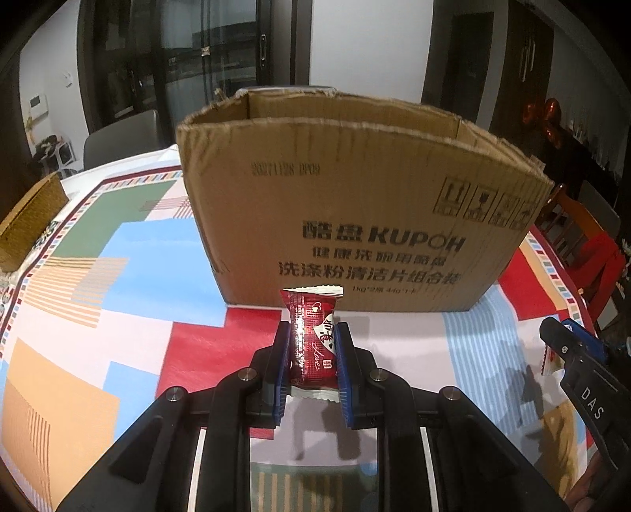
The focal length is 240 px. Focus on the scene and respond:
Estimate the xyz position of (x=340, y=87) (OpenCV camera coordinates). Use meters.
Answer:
(0.140, -0.893, 0.954)

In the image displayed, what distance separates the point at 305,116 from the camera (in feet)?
0.669

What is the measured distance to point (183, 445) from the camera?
0.155 ft

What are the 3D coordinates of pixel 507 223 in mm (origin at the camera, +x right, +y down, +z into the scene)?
(125, -29, 116)

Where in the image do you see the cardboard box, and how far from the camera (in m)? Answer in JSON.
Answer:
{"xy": [354, 188], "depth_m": 0.112}

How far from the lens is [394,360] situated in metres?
0.172

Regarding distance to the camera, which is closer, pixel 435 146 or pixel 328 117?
pixel 435 146

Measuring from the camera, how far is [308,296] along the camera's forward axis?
0.116 metres

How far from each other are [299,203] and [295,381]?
0.279 ft

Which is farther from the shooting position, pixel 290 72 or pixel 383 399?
pixel 290 72

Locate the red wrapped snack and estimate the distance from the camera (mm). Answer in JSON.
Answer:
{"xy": [311, 339], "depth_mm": 103}

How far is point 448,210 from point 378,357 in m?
0.119

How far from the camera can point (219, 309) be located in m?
0.197

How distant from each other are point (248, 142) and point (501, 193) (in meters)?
0.137

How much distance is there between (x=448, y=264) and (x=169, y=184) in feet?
1.419

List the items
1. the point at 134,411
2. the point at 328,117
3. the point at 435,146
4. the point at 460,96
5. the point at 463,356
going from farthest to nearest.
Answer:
1. the point at 460,96
2. the point at 328,117
3. the point at 463,356
4. the point at 134,411
5. the point at 435,146

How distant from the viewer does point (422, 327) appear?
7.53 inches

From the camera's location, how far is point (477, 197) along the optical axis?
107 mm

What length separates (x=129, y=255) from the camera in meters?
0.238
